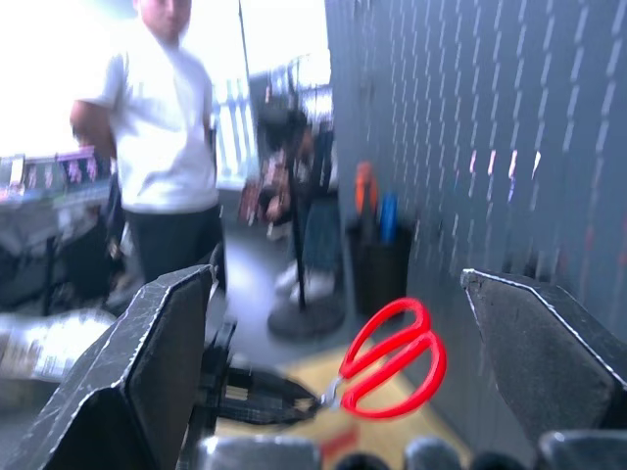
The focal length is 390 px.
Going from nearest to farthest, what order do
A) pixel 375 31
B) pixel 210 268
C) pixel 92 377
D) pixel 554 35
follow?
pixel 92 377
pixel 210 268
pixel 554 35
pixel 375 31

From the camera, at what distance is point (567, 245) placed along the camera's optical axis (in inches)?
10.92

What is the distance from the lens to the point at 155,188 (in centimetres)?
103.2

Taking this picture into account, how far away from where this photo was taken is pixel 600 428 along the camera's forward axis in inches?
2.40

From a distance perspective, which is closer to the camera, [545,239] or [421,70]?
[545,239]

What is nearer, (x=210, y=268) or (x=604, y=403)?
(x=604, y=403)

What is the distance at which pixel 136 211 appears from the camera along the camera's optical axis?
1.040 m

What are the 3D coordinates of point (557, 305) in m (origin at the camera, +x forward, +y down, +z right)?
(0.075, 0.014, 0.049)

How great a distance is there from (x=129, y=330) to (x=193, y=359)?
2.0cm

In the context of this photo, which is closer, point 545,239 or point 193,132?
point 545,239

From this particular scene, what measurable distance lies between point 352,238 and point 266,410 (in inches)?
8.46

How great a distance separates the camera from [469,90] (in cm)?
34.2

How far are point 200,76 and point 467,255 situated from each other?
3.001 feet

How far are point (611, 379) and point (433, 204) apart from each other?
15.08 inches

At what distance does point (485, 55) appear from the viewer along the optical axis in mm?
318

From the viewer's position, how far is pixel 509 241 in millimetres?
327

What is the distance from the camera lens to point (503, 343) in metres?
0.089

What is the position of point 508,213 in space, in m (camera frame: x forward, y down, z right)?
(0.324, -0.018, 0.168)

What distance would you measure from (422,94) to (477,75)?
0.277ft

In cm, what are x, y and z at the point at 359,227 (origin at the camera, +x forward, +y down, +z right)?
(42.5, -0.8, 5.4)

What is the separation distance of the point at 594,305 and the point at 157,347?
0.301 metres

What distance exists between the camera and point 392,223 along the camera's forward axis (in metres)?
0.433

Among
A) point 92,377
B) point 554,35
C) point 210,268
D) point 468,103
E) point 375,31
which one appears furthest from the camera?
point 375,31
